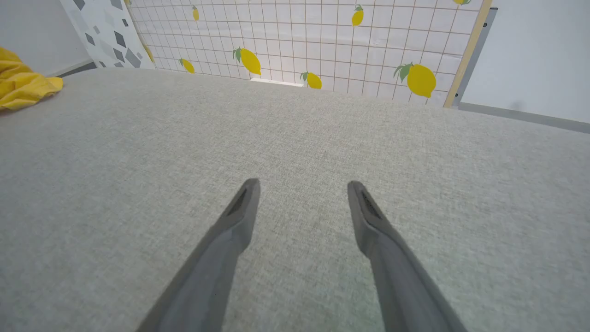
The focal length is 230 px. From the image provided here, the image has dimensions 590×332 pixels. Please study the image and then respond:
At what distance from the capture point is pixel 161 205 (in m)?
0.139

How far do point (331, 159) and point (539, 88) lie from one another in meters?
0.944

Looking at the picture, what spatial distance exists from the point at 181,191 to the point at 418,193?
5.90 inches

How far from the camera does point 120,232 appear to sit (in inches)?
4.93

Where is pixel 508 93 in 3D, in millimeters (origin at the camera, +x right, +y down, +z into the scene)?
(711, -240, 732)

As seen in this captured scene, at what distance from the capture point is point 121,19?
96.5 centimetres

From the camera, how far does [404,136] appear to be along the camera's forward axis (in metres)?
0.189

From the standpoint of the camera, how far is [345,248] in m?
0.114

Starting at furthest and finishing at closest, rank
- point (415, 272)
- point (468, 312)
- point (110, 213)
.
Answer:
point (110, 213) > point (468, 312) > point (415, 272)

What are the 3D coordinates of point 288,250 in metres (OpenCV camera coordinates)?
(-0.003, 0.043, 0.114)

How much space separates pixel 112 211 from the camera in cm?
13.7

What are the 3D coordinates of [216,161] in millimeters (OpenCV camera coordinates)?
(-58, -3, 169)

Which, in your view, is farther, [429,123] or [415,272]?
[429,123]

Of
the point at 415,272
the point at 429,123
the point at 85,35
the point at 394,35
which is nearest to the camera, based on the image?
the point at 415,272

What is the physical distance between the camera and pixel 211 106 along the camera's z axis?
242mm

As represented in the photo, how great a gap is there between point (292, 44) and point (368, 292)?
31.31 inches

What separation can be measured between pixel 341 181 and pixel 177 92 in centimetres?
24.2

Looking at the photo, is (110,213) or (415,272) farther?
(110,213)

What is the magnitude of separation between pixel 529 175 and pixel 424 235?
0.103 meters

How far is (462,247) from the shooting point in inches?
4.41

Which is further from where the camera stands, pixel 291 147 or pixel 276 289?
pixel 291 147

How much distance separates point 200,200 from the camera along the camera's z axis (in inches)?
5.52

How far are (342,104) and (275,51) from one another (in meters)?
0.650
